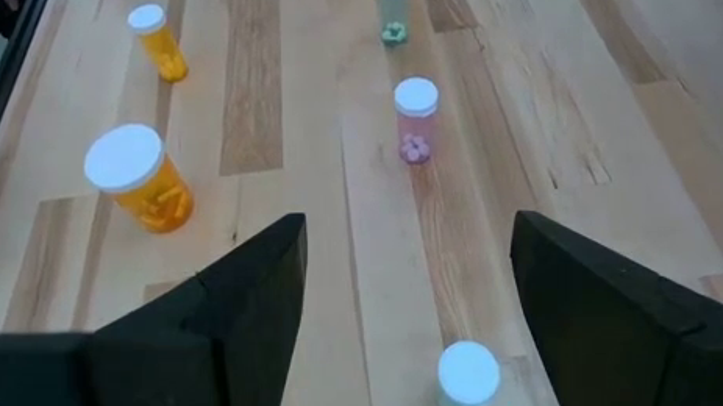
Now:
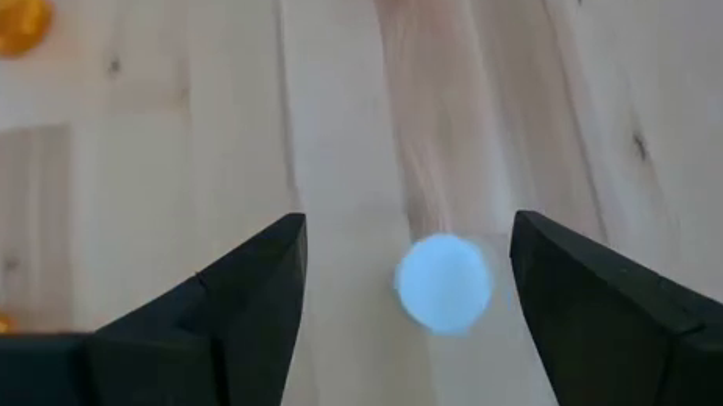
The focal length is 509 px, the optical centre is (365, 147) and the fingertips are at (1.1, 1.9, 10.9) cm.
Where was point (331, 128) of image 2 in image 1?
[386, 279]
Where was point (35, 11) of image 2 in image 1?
[184, 202]
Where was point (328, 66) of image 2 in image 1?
[382, 235]
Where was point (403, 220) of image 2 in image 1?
[441, 344]
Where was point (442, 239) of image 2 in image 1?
[465, 344]
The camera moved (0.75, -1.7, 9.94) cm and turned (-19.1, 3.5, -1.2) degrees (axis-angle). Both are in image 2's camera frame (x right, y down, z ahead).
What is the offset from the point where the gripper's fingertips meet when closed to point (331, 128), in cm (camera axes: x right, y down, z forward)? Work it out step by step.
Same point in image 1: (386, 279)
Lens distortion: small
Without the rotation = (386, 279) rotated by (19.1, -3.5, 1.2) degrees = (354, 106)
Disparity in x = 354 - 331 = 23 px
Pixels from centre = 354 - 365 = -11 px
Depth = (focal length × move right - pixels from centre × move ahead) / disparity = (509 × 0.75 - (-11) × 9.94) / 23 = (381.75 - (-109.34)) / 23 = 491.09 / 23 = 21.4 cm
Right of the camera = (x - centre x) × depth / focal length = (331 - 365) × 21.4 / 509 = -1.4 cm
Down from the camera = (y - centre y) × depth / focal length = (128 - 147) × 21.4 / 509 = -0.8 cm
From the fingertips = (right, down, depth) - fingertips = (-1.4, -0.8, 21.4) - (1.1, 1.9, 10.9) = (-2.5, -2.7, 10.5) cm
Between the fingers? no
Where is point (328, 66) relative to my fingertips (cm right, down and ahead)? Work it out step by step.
Same point in image 1: (382, 235)
Lens distortion: small
Without the rotation = (382, 235) rotated by (19.1, -3.5, 1.2) degrees = (351, 64)
Disparity in x = 351 - 328 = 23 px
Pixels from centre = 351 - 365 = -14 px
Depth = (focal length × move right - pixels from centre × move ahead) / disparity = (509 × 0.75 - (-14) × 9.94) / 23 = (381.75 - (-139.16)) / 23 = 520.91 / 23 = 22.6 cm
Right of the camera = (x - centre x) × depth / focal length = (328 - 365) × 22.6 / 509 = -1.6 cm
Down from the camera = (y - centre y) × depth / focal length = (66 - 147) × 22.6 / 509 = -3.6 cm
From the fingertips = (right, down, depth) - fingertips = (-1.6, -3.6, 22.6) - (1.1, 1.9, 10.9) = (-2.7, -5.5, 11.7) cm
Between the fingers? no
